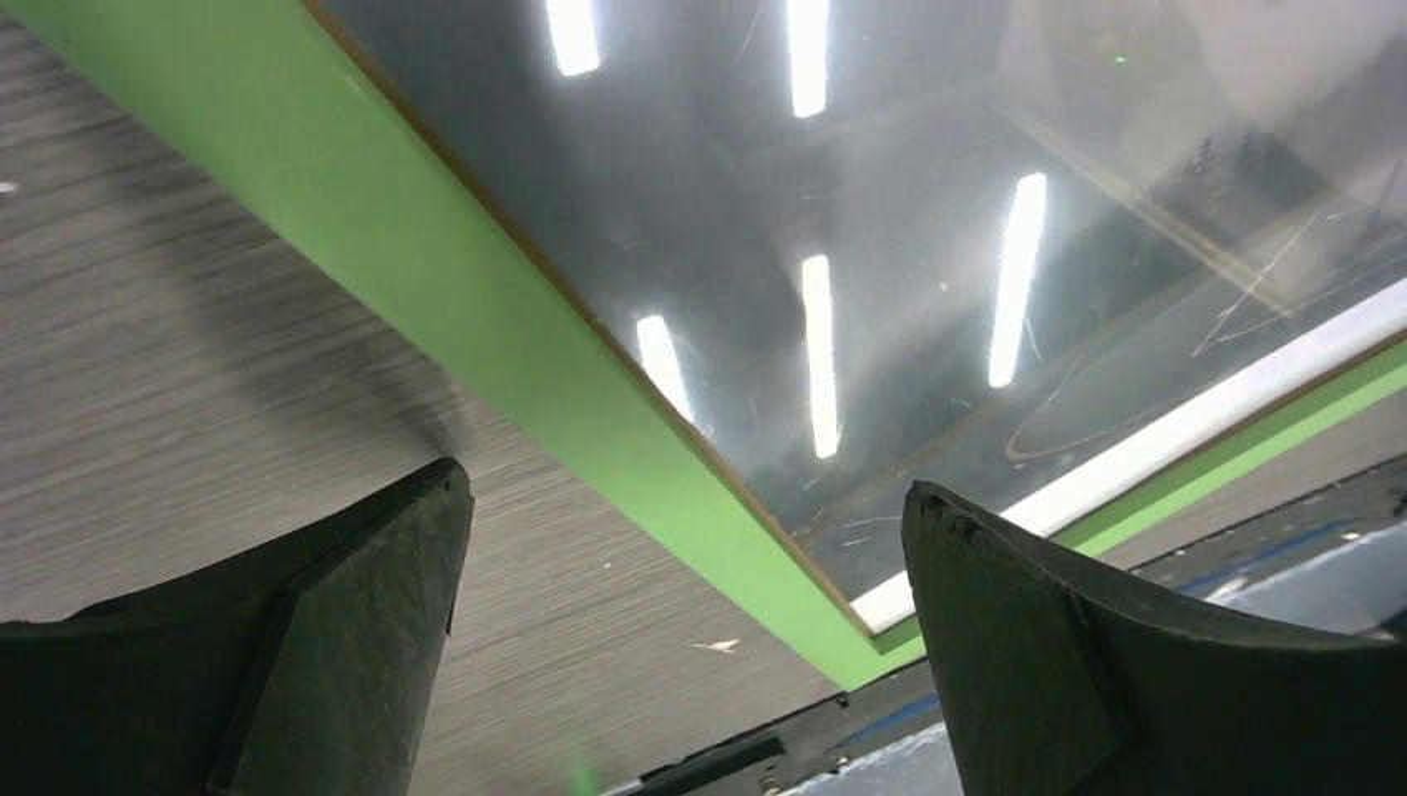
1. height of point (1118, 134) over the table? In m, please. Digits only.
0.000
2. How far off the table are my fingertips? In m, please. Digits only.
0.020
